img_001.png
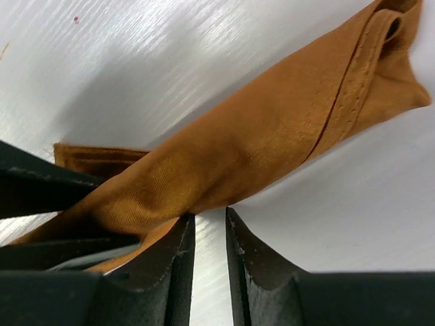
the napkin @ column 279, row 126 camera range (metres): 0.12
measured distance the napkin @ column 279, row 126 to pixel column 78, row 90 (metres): 0.10
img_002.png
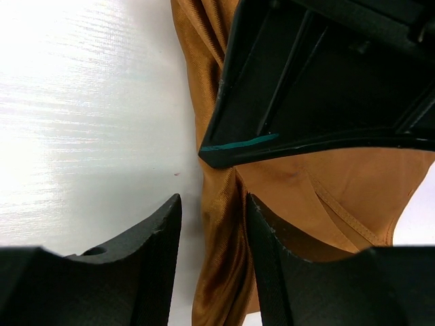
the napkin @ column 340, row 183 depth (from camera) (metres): 0.22
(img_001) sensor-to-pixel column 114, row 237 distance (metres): 0.14
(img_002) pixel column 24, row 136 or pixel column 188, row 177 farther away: pixel column 188, row 177
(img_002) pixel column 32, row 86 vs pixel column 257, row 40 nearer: pixel column 257, row 40
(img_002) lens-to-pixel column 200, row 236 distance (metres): 0.17
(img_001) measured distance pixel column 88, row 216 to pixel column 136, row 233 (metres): 0.02
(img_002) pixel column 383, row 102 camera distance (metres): 0.07
